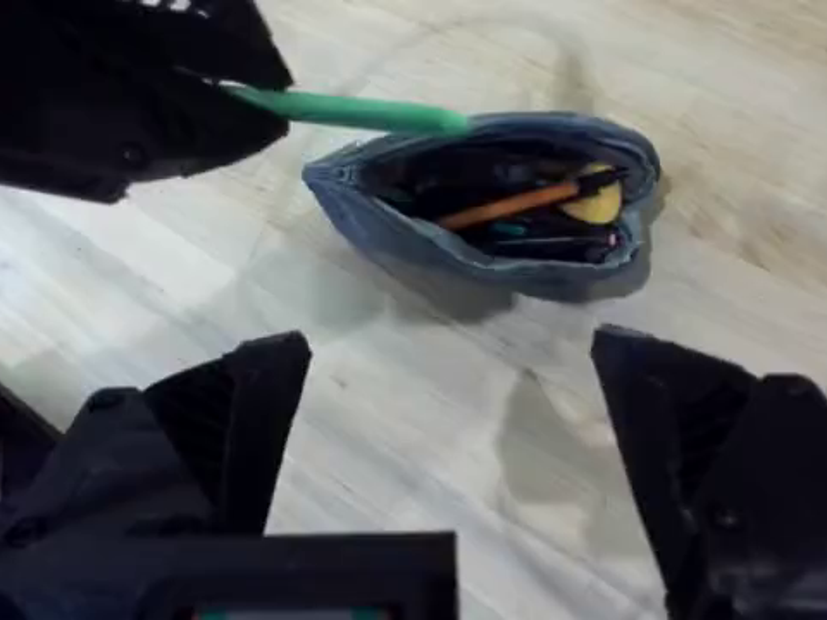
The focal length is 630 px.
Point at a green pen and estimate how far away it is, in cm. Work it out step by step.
Pixel: (395, 117)
Edge pixels: (245, 101), (471, 125)
Span in the image = √((471 − 245)² + (125 − 101)²) = 227 px
Actual span ≈ 7.4 cm
Distance from the camera = focal length × actual span / span in the image = 630 × 7.4 / 227 = 20.5 cm
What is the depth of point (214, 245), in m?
0.516
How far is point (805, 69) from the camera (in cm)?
40.9
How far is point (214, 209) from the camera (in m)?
0.520
